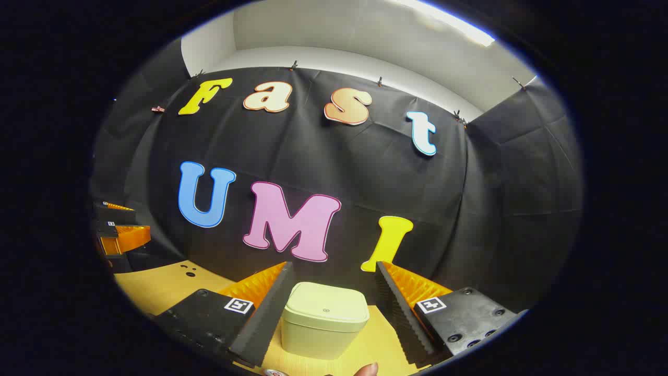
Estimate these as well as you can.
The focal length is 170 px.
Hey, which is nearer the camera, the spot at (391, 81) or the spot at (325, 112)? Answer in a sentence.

The spot at (325, 112) is nearer.

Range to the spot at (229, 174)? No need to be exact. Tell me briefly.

Close to 56 centimetres.

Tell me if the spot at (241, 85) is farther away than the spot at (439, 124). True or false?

false

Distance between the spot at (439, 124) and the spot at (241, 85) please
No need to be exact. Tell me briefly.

Close to 106 centimetres.

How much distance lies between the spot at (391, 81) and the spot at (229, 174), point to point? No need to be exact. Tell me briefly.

Looks like 105 centimetres.

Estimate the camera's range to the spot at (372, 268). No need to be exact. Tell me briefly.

63 centimetres, roughly.

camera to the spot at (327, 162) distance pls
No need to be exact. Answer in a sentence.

The spot at (327, 162) sits about 62 centimetres away.

